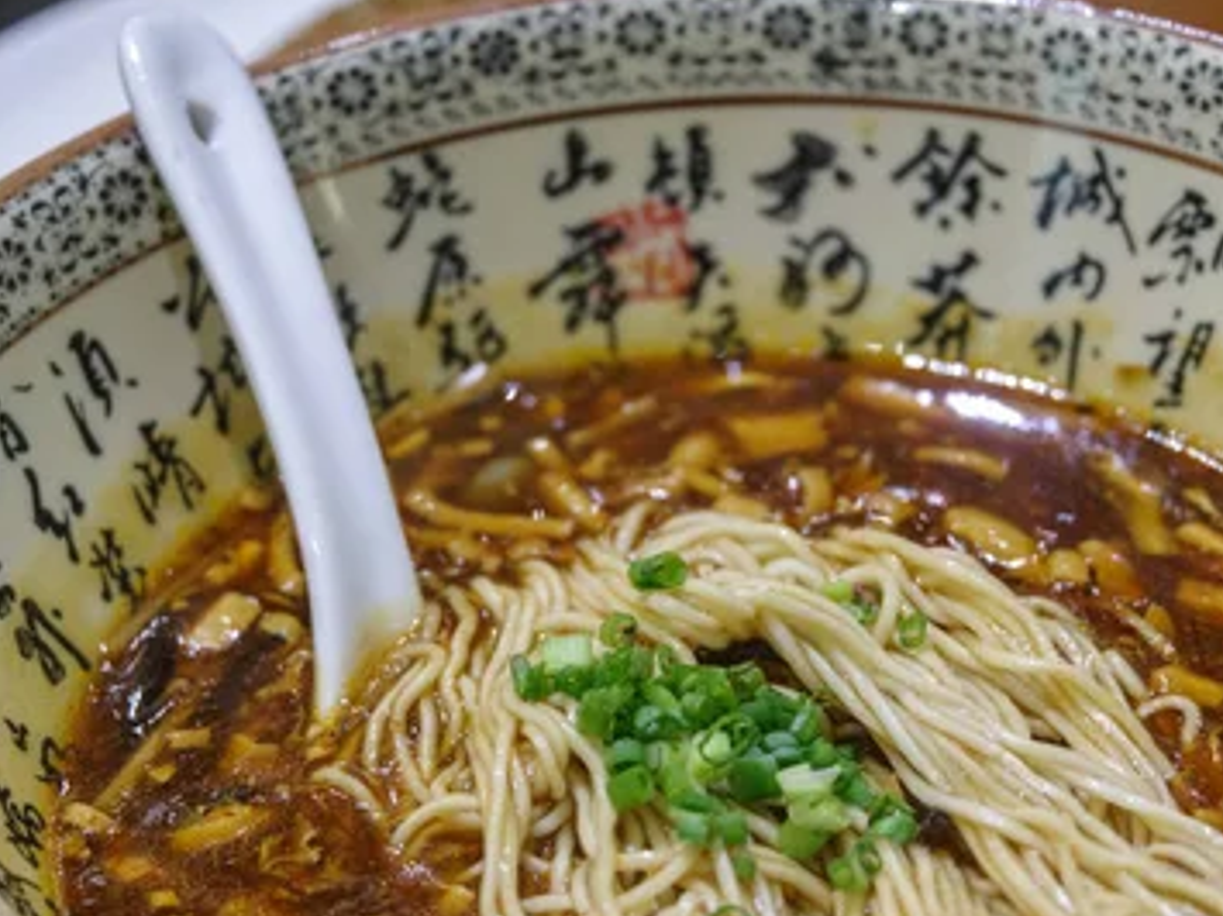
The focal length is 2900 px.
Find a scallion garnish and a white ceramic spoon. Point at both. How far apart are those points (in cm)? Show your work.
Scallion garnish: at (718, 745), depth ≈ 33.0 cm
White ceramic spoon: at (277, 335), depth ≈ 37.9 cm
Difference across the image ≈ 7.7 cm
Depth difference = 37.9 − 33.0 = 4.9 cm
Total distance = √(difference across the image² + depth difference²) = √(7.7² + 4.9²) = 9.1 cm
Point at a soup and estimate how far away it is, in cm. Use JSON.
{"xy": [766, 766], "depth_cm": 32.8}
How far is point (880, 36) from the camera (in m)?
0.393
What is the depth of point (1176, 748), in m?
0.350
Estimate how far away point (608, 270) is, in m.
0.413
